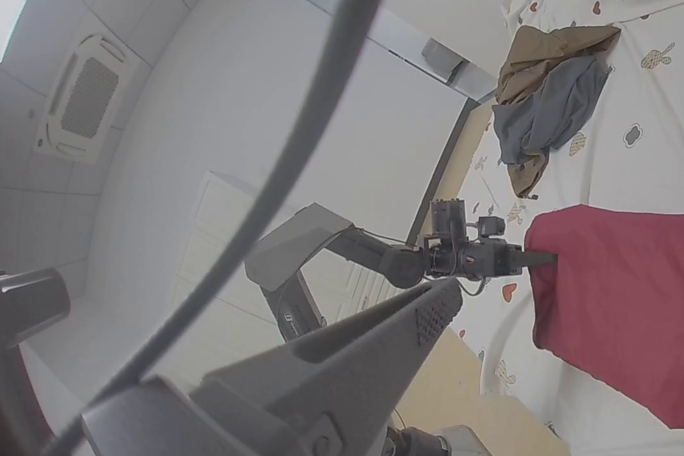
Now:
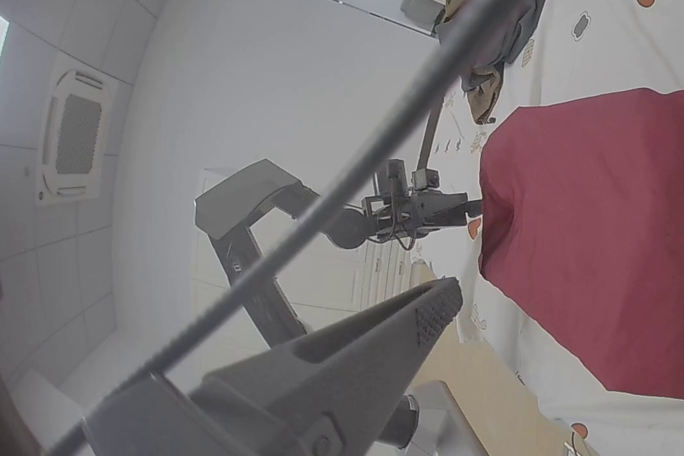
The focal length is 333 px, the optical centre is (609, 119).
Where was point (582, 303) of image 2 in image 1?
[646, 361]
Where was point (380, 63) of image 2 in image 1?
[396, 104]
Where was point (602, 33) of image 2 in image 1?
[652, 146]
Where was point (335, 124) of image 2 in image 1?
[343, 155]
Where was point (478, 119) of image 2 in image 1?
[520, 193]
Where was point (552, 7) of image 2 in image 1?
[603, 109]
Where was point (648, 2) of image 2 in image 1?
out of view
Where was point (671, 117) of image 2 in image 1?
out of view
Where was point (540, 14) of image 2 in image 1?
[589, 111]
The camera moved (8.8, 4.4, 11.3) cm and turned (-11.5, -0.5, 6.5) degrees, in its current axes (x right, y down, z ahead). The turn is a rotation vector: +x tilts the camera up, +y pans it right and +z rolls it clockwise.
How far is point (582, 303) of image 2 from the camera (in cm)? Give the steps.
Same point in image 1: (646, 361)
Lens distortion: too large to triangulate
Depth ~ 23.8 cm
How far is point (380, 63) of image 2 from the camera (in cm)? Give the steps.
Same point in image 1: (396, 104)
Lens distortion: too large to triangulate
Depth ~ 285.8 cm
